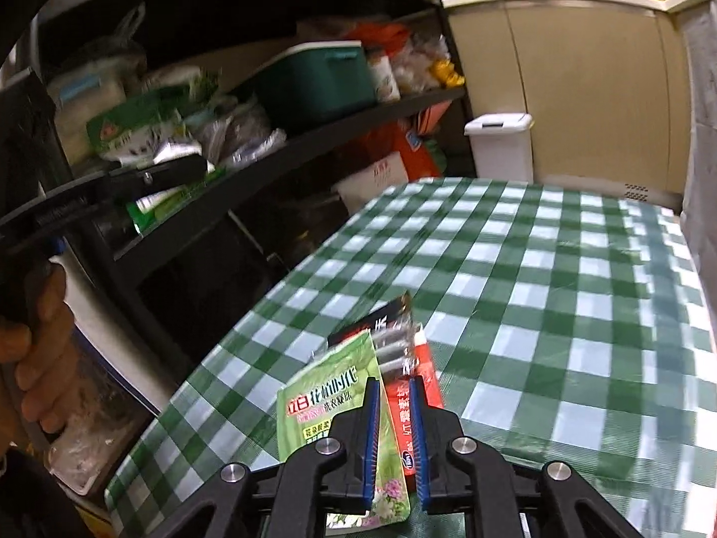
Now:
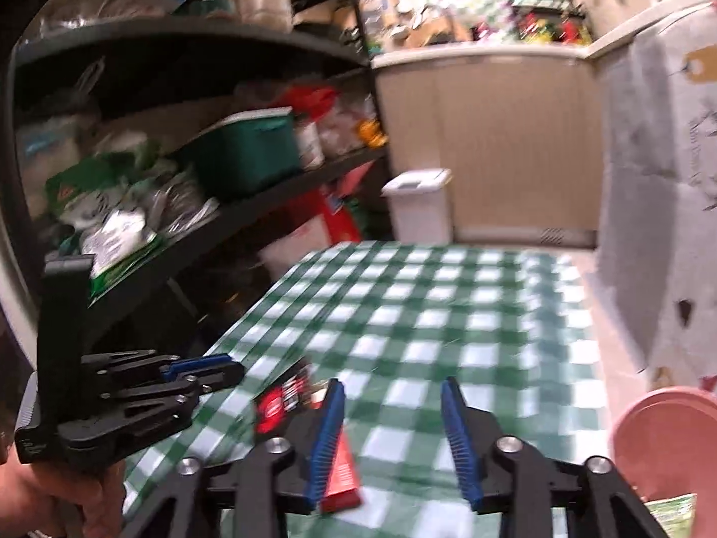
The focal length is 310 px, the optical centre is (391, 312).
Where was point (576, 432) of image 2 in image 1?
[698, 409]
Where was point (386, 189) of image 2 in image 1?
[468, 128]
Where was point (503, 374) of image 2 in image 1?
[622, 331]
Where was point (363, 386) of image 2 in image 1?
[461, 331]
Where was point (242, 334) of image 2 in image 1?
[314, 270]
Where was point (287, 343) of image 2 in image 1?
[368, 279]
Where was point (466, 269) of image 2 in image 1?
[566, 210]
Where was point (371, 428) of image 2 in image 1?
[474, 384]
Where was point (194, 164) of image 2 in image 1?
[259, 95]
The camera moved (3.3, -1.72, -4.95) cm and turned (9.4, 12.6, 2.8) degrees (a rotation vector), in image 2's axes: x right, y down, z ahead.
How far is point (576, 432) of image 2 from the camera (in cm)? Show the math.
In image 1: (698, 409)
Lens distortion: too large to triangulate
Depth by eye ≈ 20.6 cm
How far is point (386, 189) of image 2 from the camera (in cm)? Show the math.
In image 1: (468, 128)
Lens distortion: too large to triangulate
Depth by eye ≈ 94.8 cm
